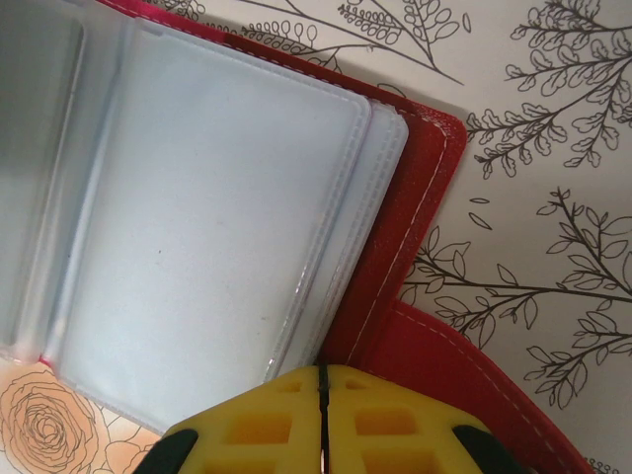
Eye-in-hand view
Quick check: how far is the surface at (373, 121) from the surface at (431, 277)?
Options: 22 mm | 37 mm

37 mm

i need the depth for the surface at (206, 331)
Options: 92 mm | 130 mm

92 mm

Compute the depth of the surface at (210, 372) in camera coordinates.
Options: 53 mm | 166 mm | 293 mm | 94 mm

94 mm

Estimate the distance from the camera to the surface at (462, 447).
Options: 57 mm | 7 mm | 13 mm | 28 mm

57 mm

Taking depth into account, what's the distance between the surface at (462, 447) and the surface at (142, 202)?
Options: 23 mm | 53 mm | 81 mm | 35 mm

81 mm

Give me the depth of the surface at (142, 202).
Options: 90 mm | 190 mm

90 mm

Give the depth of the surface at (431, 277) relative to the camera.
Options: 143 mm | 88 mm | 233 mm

88 mm

